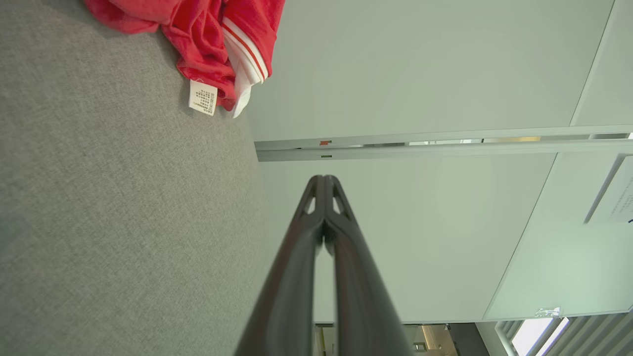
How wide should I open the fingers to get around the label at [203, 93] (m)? 0.024 meters.
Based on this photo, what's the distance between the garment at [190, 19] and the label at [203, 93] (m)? 0.064 meters.
